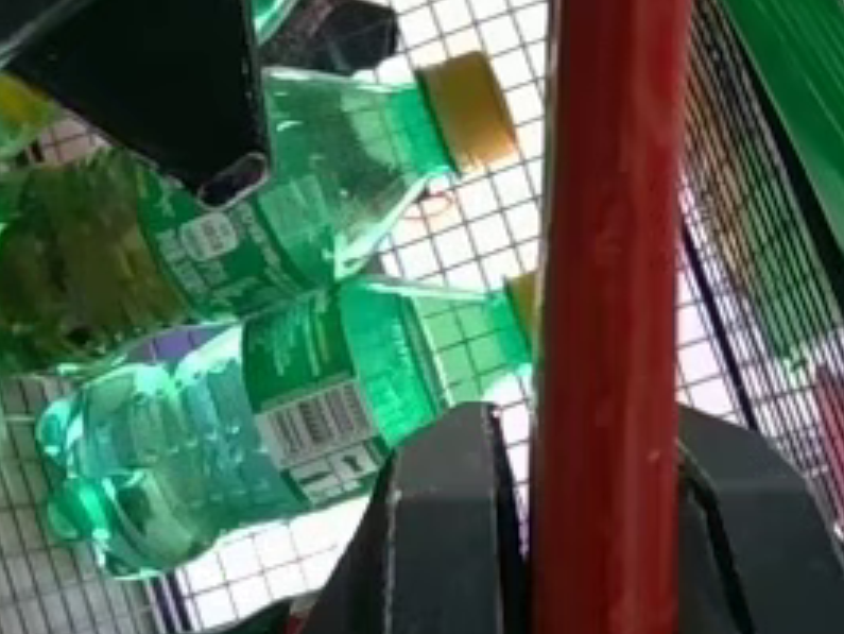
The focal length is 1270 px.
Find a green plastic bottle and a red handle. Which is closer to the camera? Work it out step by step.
Green plastic bottle: pixel (275, 422), depth ≈ 35.3 cm
Red handle: pixel (603, 555), depth ≈ 6.2 cm
Depths: 6.2 < 35.3
Closer: red handle
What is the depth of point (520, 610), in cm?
7.2
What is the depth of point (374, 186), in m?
0.34
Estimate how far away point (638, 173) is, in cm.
6.0
